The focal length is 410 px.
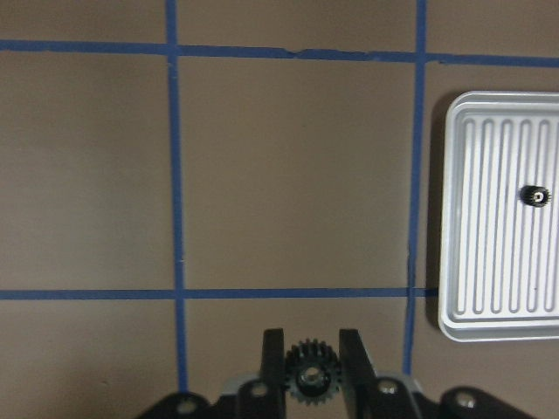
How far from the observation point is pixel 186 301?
1.374 feet

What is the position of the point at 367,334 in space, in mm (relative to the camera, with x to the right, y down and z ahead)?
(92, 134, 435)

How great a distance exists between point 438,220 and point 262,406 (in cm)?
35.9

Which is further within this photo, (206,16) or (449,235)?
(449,235)

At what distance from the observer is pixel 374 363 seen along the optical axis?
43.9 cm

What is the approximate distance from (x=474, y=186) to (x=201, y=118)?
0.933 feet

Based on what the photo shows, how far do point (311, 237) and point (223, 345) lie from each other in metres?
0.147

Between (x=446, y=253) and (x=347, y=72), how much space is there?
0.212m

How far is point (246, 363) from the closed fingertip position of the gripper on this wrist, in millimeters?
296

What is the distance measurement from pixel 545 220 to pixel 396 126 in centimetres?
19.0

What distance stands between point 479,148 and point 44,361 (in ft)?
1.633

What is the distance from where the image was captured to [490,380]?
0.450m

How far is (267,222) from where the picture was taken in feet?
1.352

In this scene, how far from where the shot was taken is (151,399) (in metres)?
0.432

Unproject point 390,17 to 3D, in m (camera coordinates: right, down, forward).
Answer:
(0.106, -0.186, 0.391)

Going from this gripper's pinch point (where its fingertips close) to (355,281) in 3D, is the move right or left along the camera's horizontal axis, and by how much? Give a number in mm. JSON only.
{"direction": "right", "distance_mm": 65}

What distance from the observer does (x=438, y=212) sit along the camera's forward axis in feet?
1.379

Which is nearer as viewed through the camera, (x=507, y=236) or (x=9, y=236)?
(x=9, y=236)

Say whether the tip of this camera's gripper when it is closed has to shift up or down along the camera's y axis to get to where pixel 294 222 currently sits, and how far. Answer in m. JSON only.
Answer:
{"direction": "up", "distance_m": 0.045}

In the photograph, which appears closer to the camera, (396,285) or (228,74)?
(228,74)

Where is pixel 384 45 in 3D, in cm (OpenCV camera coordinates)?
(10.0, -15.9, 39.5)

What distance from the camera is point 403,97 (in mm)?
402

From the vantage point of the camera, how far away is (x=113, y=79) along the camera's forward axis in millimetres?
385

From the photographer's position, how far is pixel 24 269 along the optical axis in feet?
1.329

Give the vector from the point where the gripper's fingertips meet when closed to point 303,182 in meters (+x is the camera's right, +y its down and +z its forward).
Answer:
(0.011, -0.084, 0.249)
